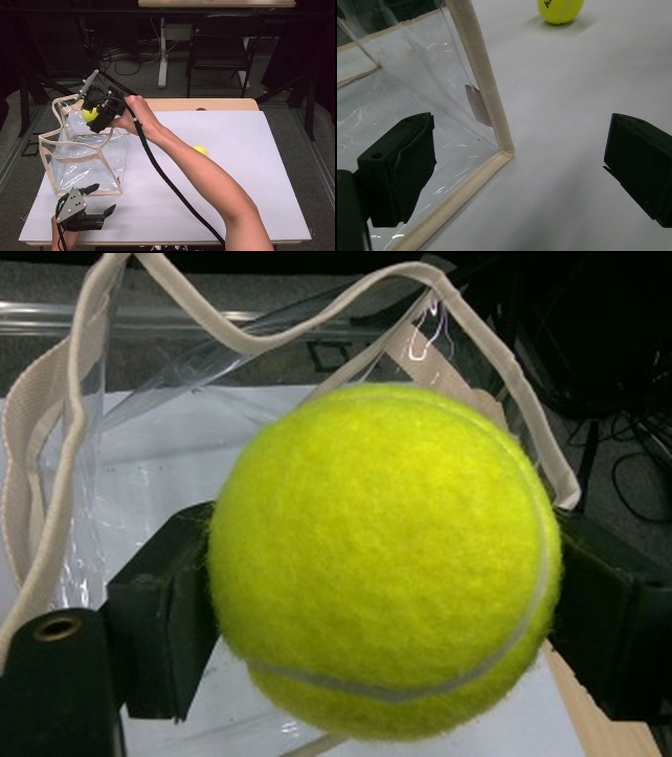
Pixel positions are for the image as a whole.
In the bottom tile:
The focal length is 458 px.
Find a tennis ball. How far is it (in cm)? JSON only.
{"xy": [383, 558], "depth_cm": 6.8}
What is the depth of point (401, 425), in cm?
7.6
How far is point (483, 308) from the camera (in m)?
1.399
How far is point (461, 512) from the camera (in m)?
0.070
